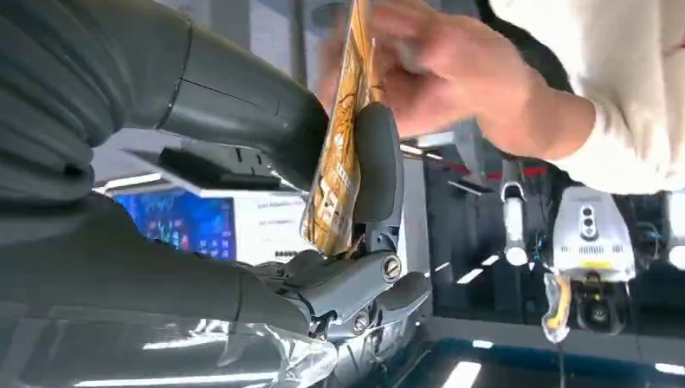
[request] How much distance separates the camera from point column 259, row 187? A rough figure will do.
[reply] Around 119 centimetres.
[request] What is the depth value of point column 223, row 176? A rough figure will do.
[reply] 110 centimetres or so.
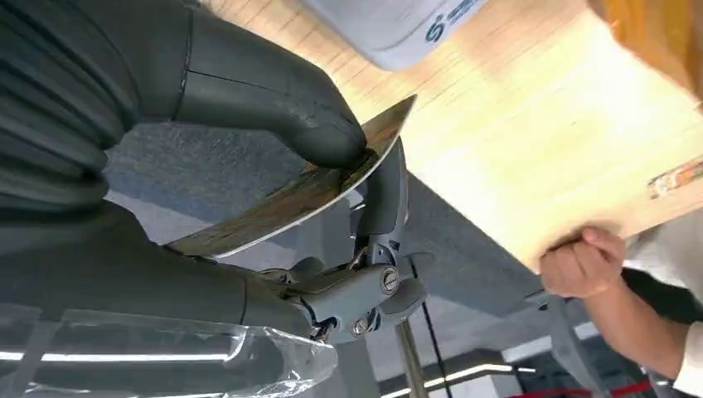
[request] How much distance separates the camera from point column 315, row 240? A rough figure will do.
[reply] Around 125 centimetres.
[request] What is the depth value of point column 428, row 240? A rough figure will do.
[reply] 202 centimetres or so.
